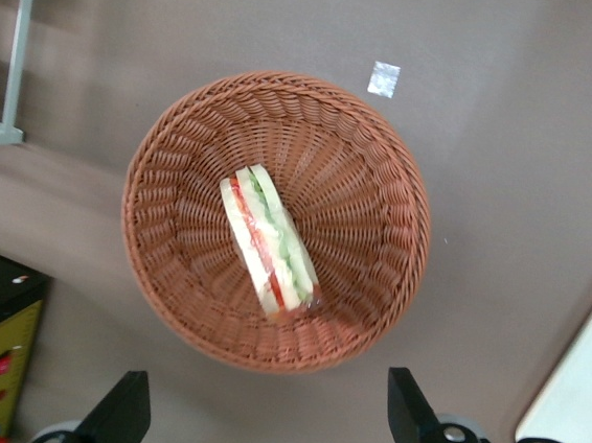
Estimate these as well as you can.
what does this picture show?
a wrapped sandwich sits in a round brown woven basket on a grey surface, seen from above with two dark gripper fingers at the bottom edge.
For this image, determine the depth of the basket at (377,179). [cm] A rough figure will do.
Approx. 41 cm.
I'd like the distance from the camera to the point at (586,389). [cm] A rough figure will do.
Approx. 45 cm.
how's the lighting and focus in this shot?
the light is soft and fairly even, and the image is a bit soft but clear enough to make things out.
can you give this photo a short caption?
wrapped sandwich in a wicker basket
